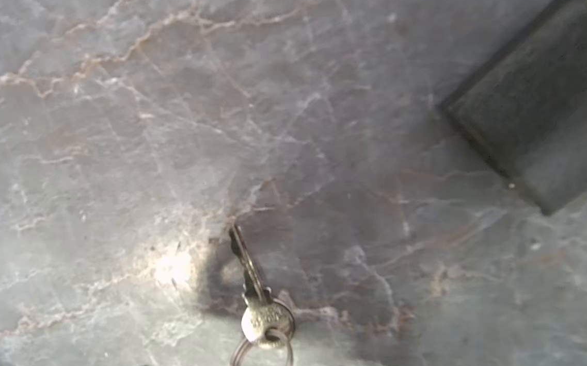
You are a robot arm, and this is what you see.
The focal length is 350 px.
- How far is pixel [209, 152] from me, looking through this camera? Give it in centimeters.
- It's about 9.7 centimeters away.
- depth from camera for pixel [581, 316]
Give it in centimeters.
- Looks like 10.0 centimeters.
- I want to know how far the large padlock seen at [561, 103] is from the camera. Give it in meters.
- Looks like 0.077 meters.
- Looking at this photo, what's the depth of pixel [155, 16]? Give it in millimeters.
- Around 89 millimeters.
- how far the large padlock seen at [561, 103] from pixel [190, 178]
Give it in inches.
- Around 3.4 inches, point to point.
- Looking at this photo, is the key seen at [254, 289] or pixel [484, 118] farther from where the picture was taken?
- That would be the key seen at [254, 289].
